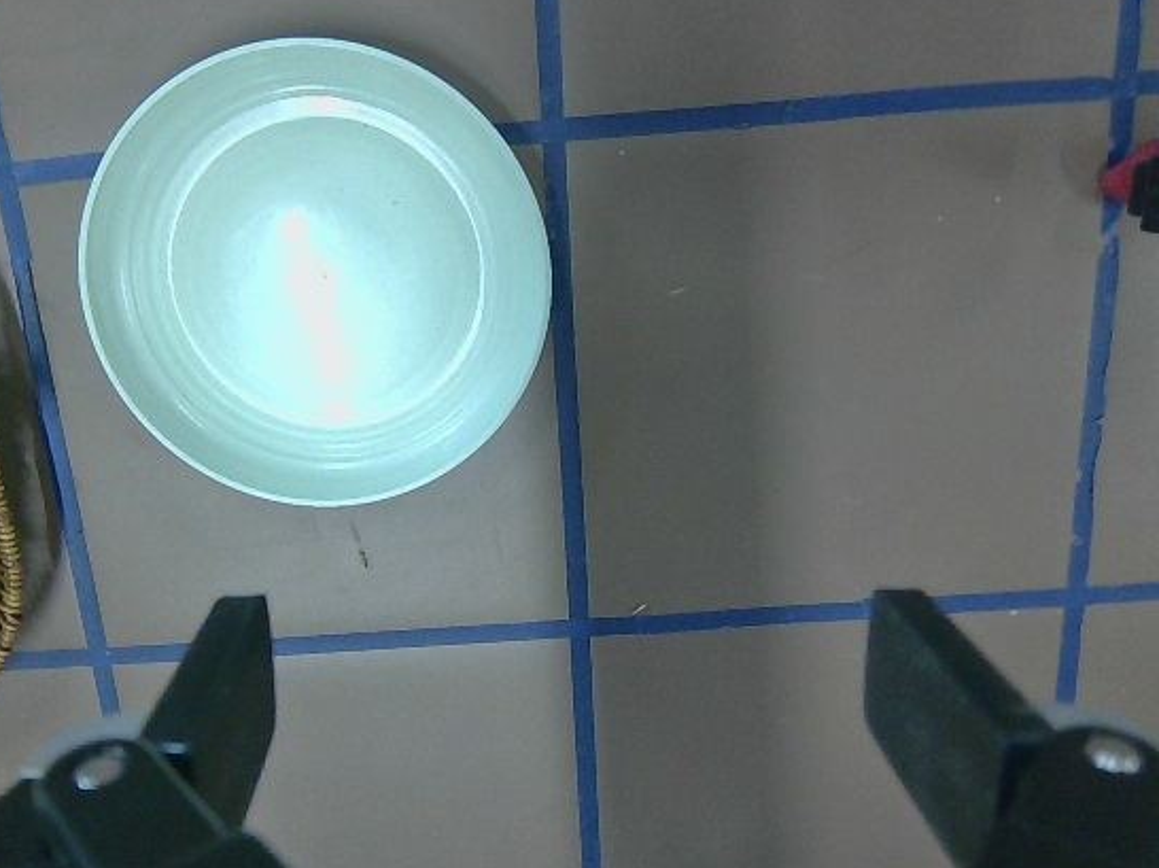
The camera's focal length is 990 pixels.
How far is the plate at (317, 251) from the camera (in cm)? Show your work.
Real size: about 19.3 cm
Edge pixels: (79, 271), (548, 271)
Apparent size = 548 - 79 = 469 px
Distance from the camera = focal length * real size / apparent size = 990 * 19.3 / 469 = 40.7 cm
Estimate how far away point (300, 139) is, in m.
0.412
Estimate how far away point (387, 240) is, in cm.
42.4
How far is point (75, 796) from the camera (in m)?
0.094
